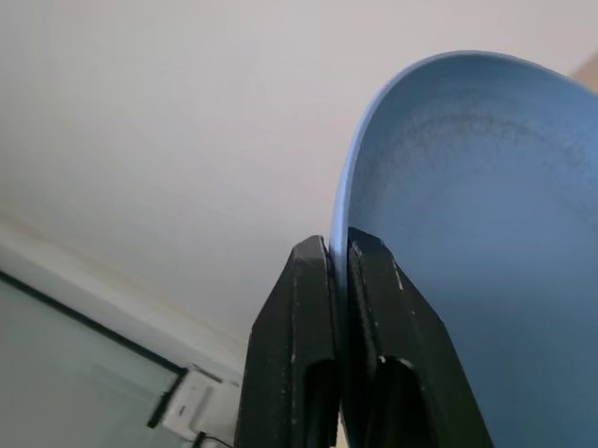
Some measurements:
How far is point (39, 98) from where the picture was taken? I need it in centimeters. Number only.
83.5
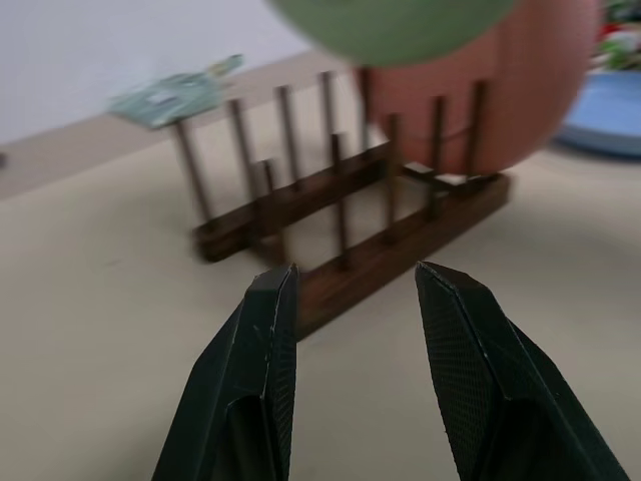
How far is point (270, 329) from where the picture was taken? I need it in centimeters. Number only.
7.2
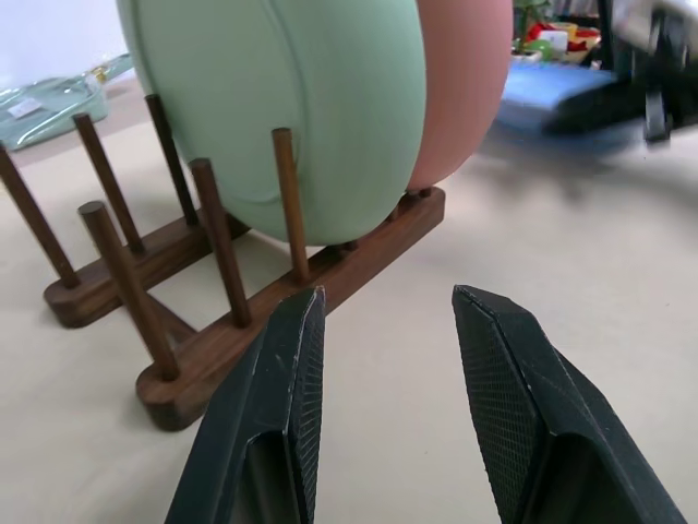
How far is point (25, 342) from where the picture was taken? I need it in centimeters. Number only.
21.7
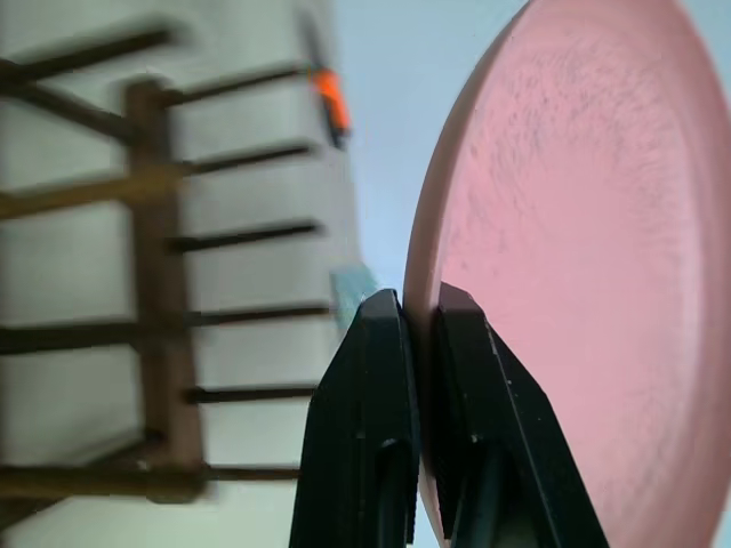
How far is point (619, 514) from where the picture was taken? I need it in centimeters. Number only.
15.8
